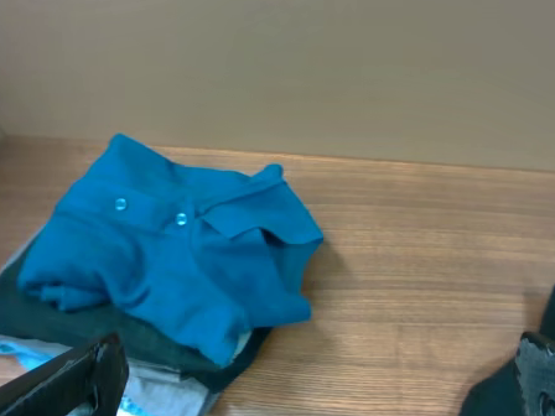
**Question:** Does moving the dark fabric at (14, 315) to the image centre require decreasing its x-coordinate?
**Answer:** No

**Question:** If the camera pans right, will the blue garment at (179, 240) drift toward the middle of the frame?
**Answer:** No

